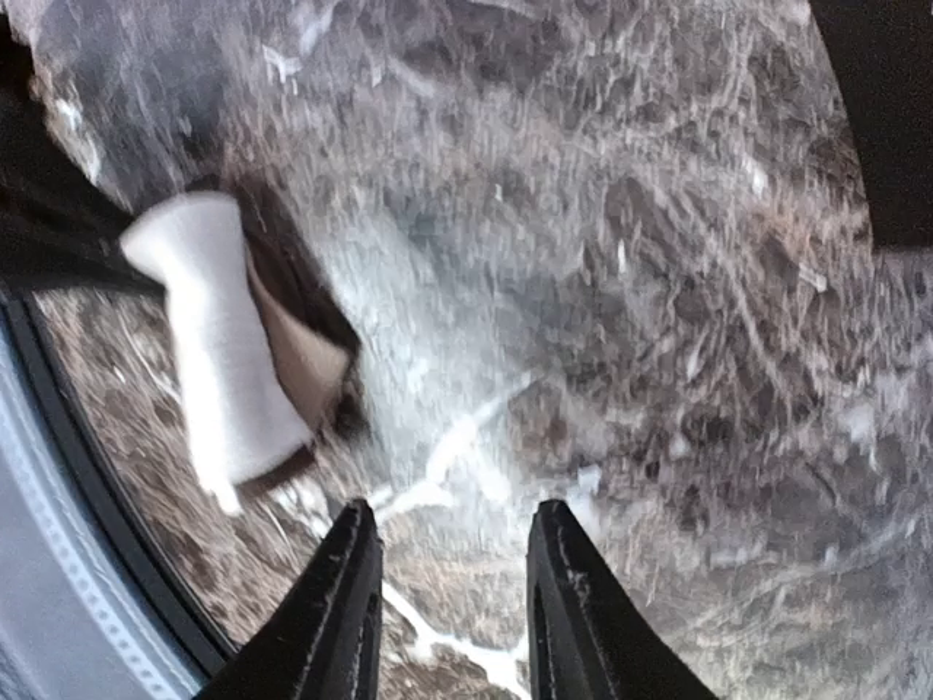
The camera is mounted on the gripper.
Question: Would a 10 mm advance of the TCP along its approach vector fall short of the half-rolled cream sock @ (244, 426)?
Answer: Yes.

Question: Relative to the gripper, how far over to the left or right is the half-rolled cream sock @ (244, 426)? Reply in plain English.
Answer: For the half-rolled cream sock @ (244, 426): 53 mm to the left.

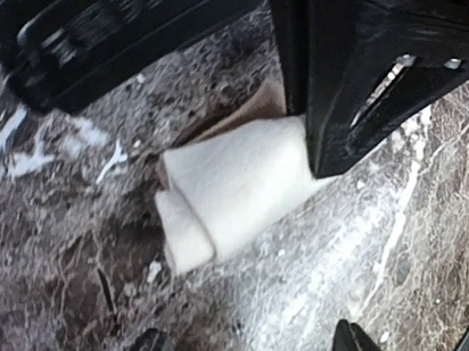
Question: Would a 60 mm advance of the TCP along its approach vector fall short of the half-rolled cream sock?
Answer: No.

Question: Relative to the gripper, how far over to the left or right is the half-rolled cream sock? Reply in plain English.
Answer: For the half-rolled cream sock: 5 mm to the left.

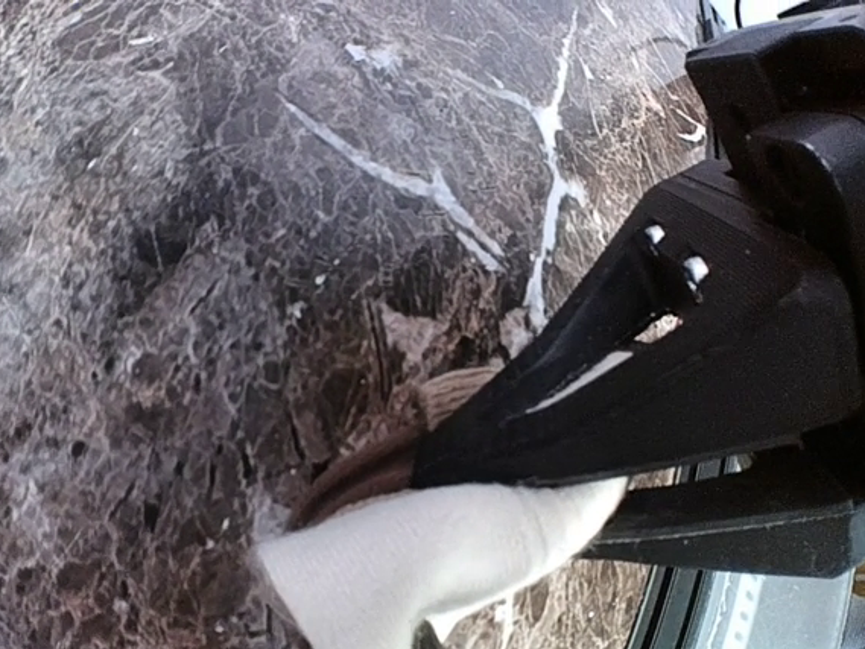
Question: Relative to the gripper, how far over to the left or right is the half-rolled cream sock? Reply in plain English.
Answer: For the half-rolled cream sock: 3 mm to the right.

